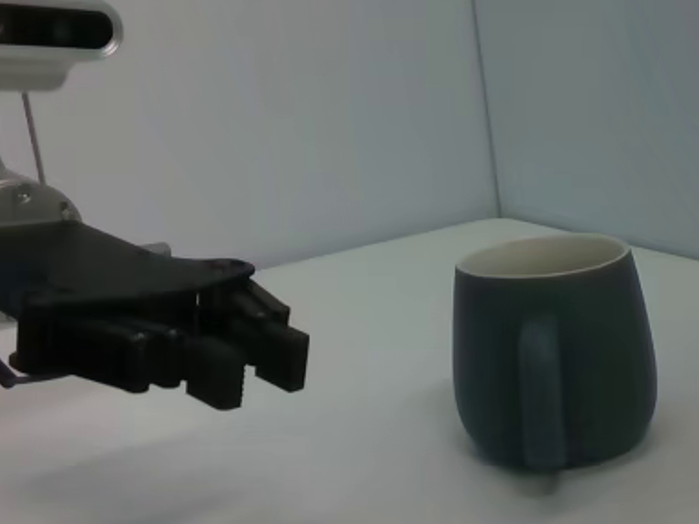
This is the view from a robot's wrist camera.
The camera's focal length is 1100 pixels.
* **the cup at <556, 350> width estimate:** 9.1 cm
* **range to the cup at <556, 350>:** 46.4 cm
